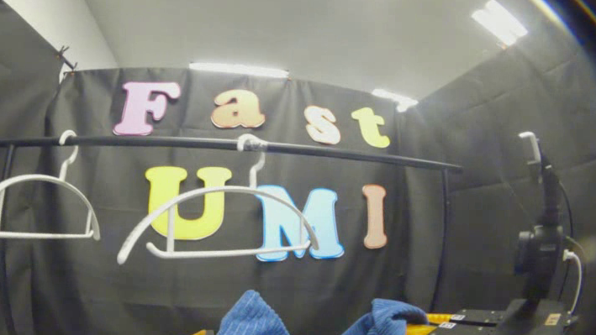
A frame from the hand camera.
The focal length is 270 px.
Give me the depth of pixel (301, 287). [millimetres] A rough figure will do. Write numbers in words. eight hundred thirty-two millimetres
i need the depth for the black rail @ (222, 143)
[millimetres] A rough figure will do. Write numbers in words. three hundred ninety-nine millimetres
Quick one: pixel (337, 186) or pixel (306, 38), which is farther out from the camera? pixel (306, 38)
